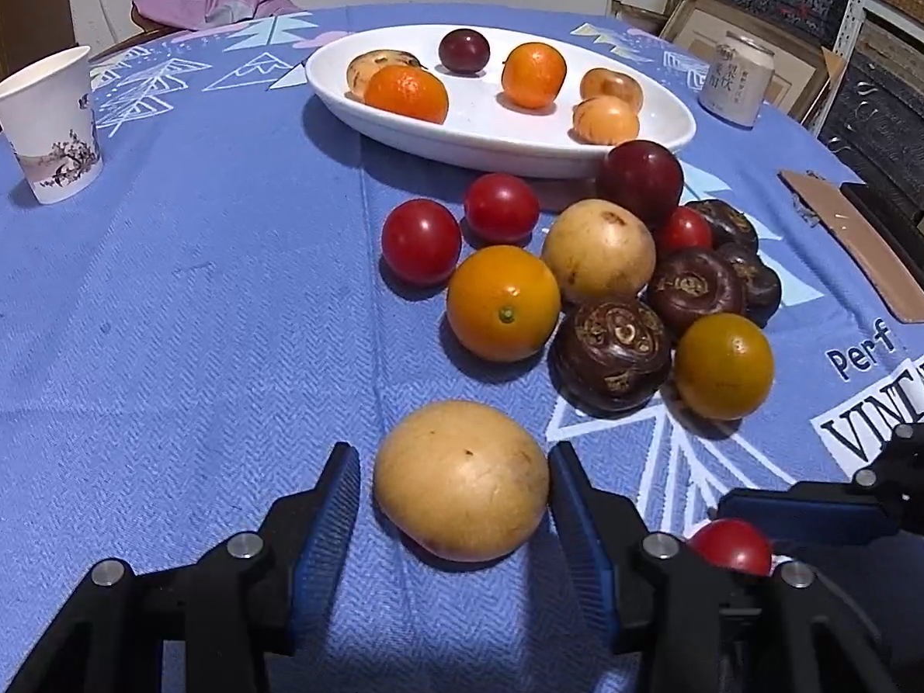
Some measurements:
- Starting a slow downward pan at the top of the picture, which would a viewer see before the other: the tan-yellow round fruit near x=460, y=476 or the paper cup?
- the paper cup
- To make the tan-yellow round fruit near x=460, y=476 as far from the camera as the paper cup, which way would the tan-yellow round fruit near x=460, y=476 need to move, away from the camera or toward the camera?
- away from the camera
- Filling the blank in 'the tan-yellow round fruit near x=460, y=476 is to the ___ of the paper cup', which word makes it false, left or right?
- left
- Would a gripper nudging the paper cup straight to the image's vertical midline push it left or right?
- right
